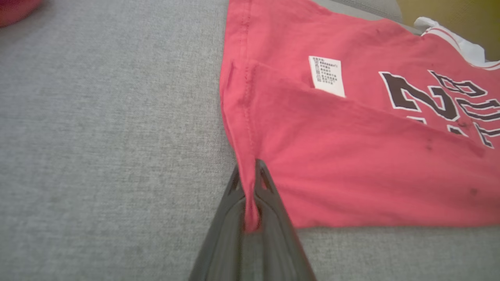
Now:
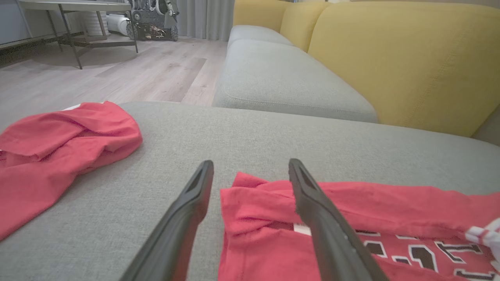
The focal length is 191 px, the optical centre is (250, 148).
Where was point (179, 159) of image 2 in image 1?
[121, 30]
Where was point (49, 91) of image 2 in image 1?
out of view
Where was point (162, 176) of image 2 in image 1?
[86, 56]
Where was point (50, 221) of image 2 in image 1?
out of view
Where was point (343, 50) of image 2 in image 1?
out of view
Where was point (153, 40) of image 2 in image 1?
out of view
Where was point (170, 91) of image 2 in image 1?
out of view
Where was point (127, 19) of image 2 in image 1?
out of view
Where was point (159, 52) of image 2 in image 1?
out of view
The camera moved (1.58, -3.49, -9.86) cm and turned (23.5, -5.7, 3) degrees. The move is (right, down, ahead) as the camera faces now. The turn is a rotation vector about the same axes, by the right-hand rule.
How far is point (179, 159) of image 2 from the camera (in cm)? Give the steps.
In image 1: (121, 30)
Lens distortion: too large to triangulate
Depth by eye: about 26.4 cm
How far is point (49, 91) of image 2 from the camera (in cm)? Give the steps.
In image 1: out of view, so can't triangulate
Depth by eye: about 114.5 cm
